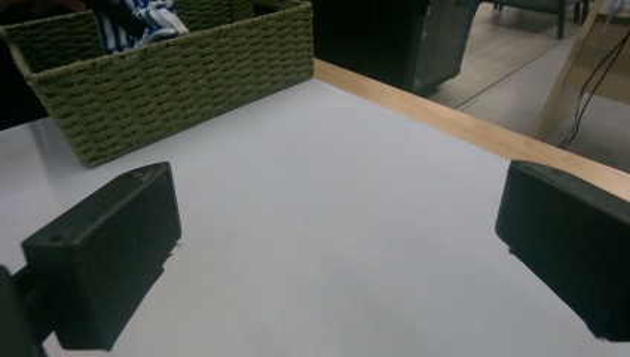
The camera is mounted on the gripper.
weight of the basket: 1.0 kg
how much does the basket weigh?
1.0 kg
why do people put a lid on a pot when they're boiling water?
it keeps the heat in so the water boils faster.
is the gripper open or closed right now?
it's open, with a wide gap between the two jaws.
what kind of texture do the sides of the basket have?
they have a woven, rope-like texture.
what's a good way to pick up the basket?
grip it firmly by the rim and keep it level so nothing falls out.
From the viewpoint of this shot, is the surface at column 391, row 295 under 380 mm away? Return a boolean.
True
